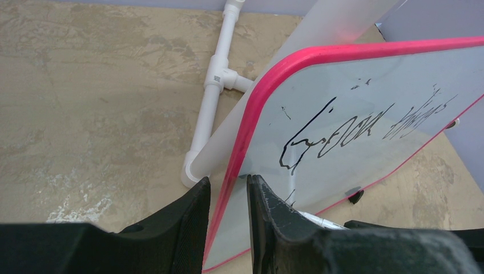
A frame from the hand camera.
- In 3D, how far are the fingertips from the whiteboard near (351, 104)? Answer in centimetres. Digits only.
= 8
